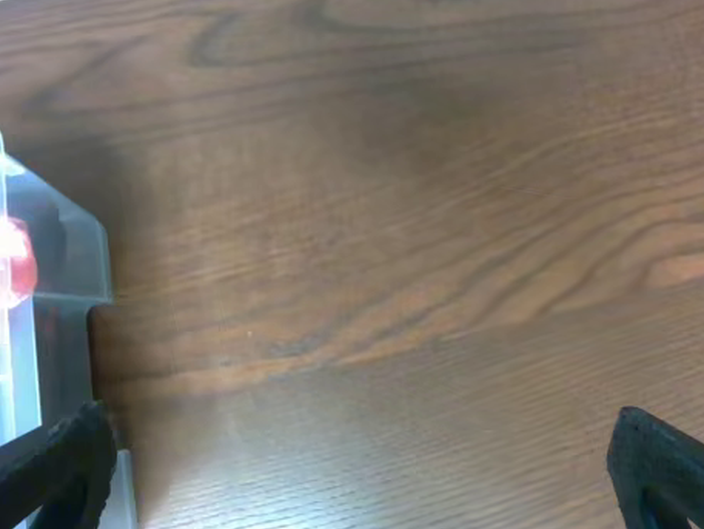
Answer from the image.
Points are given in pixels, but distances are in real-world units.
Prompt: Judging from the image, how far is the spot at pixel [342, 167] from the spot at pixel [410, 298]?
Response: 11.0cm

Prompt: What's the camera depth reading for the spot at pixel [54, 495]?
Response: 8.0cm

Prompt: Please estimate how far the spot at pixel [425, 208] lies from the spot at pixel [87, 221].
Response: 24.4cm

